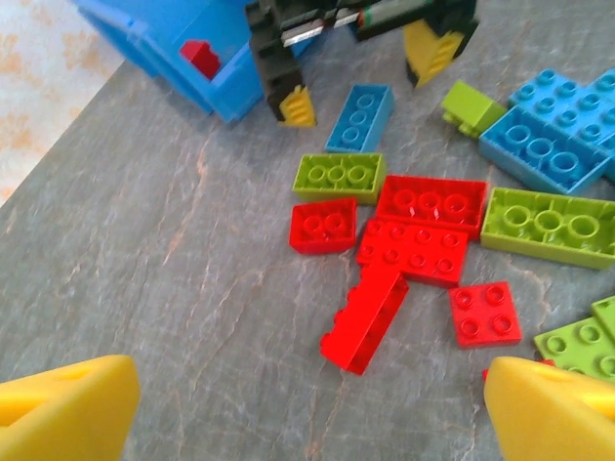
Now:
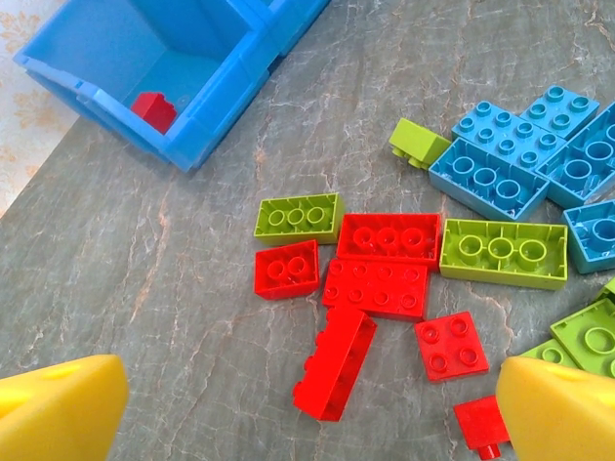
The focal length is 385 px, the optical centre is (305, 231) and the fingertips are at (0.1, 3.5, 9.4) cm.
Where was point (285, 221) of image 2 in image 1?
[325, 177]
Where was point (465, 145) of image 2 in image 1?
[522, 113]
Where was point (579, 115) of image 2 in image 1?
out of view
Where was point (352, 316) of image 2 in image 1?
[387, 276]
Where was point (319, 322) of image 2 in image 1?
[350, 280]
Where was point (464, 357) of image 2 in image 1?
[497, 326]
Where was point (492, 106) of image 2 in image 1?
[557, 75]
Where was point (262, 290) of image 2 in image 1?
[296, 243]
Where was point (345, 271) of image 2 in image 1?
[382, 231]
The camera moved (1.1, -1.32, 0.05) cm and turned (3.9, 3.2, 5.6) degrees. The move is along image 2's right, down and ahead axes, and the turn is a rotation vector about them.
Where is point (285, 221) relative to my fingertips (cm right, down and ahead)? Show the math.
Match in image 1: (325, 177)
Lens distortion: small
Corrected for the turn = (325, 177) rotated by (-3.9, -3.2, -5.6) degrees = (299, 203)
Parallax in y = 203 - 221 = -18 px
Pixels from centre = 203 - 231 = -28 px
Depth = (focal length * move down - pixels from centre * move ahead) / parallax = (385 * (-1.32) - (-28) * 0.05) / (-18) = (-508.2 - (-1.4)) / (-18) = -506.8 / (-18) = 28.2 cm
Right of the camera = (x - centre x) * depth / focal length = (285 - 305) * 28.2 / 385 = -1.5 cm
Down from the camera = (y - centre y) * depth / focal length = (221 - 231) * 28.2 / 385 = -0.7 cm
From the fingertips = (right, down, depth) - fingertips = (-1.5, -0.7, 28.2) - (0.1, 3.5, 9.4) = (-1.6, -4.2, 18.8) cm
Between the fingers? no
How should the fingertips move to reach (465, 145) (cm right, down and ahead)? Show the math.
Match in image 1: (522, 113)
Lens distortion: small
Corrected for the turn = (522, 113) rotated by (-3.9, -3.2, -5.6) degrees = (480, 125)
Parallax in y = 125 - 145 = -20 px
Pixels from centre = 125 - 231 = -106 px
Depth = (focal length * move down - pixels from centre * move ahead) / parallax = (385 * (-1.32) - (-106) * 0.05) / (-20) = (-508.2 - (-5.3)) / (-20) = -502.9 / (-20) = 25.1 cm
Right of the camera = (x - centre x) * depth / focal length = (465 - 305) * 25.1 / 385 = 10.4 cm
Down from the camera = (y - centre y) * depth / focal length = (145 - 231) * 25.1 / 385 = -5.6 cm
From the fingertips = (right, down, depth) - fingertips = (10.4, -5.6, 25.1) - (0.1, 3.5, 9.4) = (10.3, -9.1, 15.7) cm
Between the fingers? no
